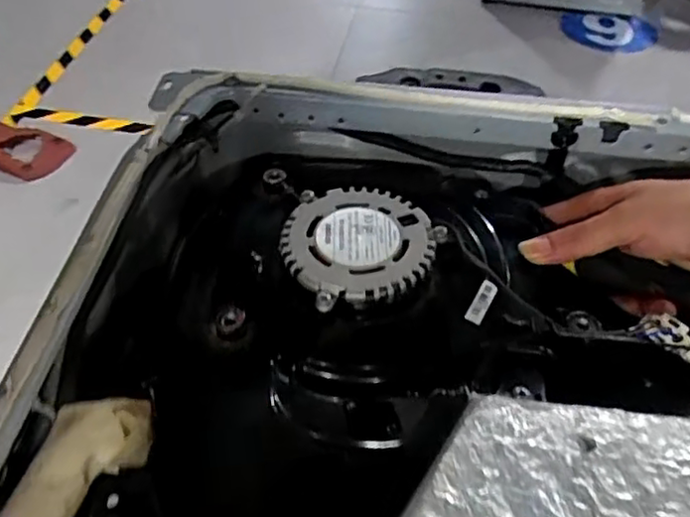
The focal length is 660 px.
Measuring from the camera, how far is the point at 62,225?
1.549 m

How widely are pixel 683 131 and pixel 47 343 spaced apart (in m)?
0.368

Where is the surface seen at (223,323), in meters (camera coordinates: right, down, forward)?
(-0.061, 0.032, 0.329)

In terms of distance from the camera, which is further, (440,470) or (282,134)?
(282,134)

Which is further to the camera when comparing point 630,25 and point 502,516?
point 630,25

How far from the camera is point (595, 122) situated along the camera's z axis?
41.1 cm

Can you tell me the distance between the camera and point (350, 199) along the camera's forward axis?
1.236ft

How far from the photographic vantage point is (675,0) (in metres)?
1.971

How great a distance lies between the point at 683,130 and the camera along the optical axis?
0.404 meters

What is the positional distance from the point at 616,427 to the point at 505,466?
49 millimetres

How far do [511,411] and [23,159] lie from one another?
152.2cm

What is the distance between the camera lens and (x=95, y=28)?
6.629 feet

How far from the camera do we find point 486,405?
11.10 inches

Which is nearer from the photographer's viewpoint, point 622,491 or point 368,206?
point 622,491

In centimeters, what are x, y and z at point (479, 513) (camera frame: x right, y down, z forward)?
(5.0, 9.5, 24.9)

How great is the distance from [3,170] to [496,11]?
1.724 m

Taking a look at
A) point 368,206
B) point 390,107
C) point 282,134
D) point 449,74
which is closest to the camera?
point 368,206

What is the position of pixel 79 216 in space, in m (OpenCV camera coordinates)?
(-0.643, -0.102, 1.566)

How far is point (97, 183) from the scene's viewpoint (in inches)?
63.23

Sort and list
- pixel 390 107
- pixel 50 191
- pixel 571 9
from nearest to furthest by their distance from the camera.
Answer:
pixel 390 107 → pixel 50 191 → pixel 571 9

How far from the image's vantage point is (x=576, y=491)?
0.841 feet

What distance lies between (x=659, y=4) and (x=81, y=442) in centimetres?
213.4

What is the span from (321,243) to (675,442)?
0.601ft
